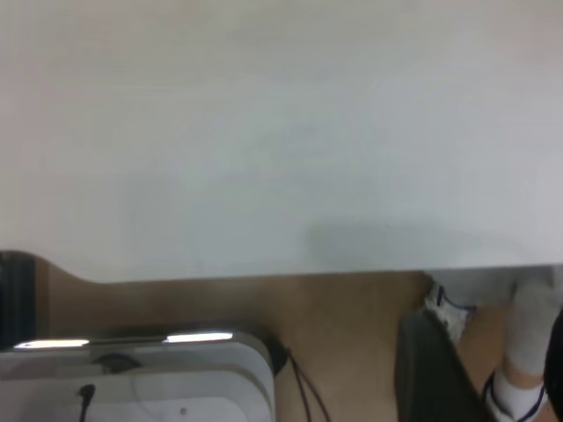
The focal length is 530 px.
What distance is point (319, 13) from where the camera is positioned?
14.89 inches

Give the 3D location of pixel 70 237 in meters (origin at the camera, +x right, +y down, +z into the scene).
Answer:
(-0.141, 0.015, 0.370)

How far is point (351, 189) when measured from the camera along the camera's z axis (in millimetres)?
376

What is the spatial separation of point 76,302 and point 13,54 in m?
0.855

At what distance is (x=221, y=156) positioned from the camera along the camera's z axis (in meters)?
0.374

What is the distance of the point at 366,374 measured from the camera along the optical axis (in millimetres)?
1159

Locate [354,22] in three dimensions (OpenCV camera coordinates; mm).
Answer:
(54, -136, 379)

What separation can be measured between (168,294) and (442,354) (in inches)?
42.59

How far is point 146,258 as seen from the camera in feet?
1.215

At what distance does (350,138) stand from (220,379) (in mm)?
545

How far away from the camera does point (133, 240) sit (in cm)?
37.1

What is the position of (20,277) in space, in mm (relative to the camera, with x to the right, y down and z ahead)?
(-534, 129, 1127)

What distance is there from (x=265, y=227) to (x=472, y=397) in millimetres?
287

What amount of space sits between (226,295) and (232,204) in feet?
2.614

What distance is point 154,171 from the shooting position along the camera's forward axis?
373mm

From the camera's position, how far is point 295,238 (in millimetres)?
373

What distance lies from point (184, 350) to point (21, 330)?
1.394 ft

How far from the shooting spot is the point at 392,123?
37.8cm
